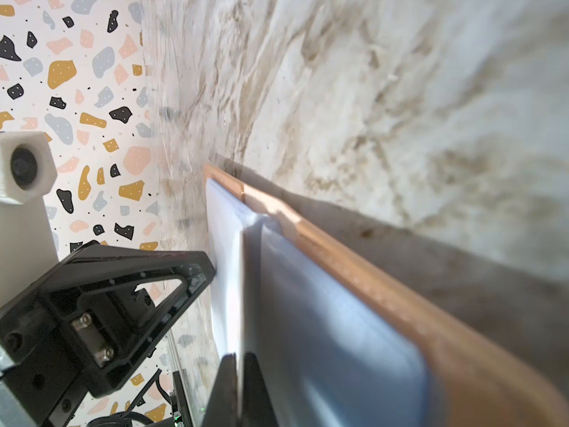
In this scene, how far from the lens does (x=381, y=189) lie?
67 mm

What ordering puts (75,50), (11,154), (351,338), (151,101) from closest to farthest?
(351,338)
(11,154)
(151,101)
(75,50)

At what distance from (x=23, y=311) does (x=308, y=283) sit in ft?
0.441

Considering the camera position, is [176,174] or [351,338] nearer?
[351,338]

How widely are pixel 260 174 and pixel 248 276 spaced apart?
0.039 m

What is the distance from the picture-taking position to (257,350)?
0.393 ft

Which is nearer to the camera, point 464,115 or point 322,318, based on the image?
point 464,115

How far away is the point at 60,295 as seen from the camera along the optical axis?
0.456ft

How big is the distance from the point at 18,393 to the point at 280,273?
0.421ft

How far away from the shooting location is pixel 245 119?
127 millimetres

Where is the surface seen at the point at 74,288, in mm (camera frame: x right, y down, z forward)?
(-108, 36, 143)

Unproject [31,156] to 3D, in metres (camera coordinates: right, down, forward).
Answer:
(-0.131, -0.028, 0.138)

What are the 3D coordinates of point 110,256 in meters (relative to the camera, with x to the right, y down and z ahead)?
(-0.098, 0.023, 0.158)

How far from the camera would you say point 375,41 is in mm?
63

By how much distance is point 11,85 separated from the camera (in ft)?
1.604

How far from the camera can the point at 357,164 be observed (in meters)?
0.072

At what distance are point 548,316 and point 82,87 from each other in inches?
27.84

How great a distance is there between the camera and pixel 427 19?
0.053 metres

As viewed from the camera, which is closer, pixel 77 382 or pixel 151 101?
pixel 77 382

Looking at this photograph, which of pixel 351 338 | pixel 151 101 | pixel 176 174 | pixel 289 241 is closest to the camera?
pixel 351 338

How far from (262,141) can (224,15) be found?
0.069 m

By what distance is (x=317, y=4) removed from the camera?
7.7 centimetres
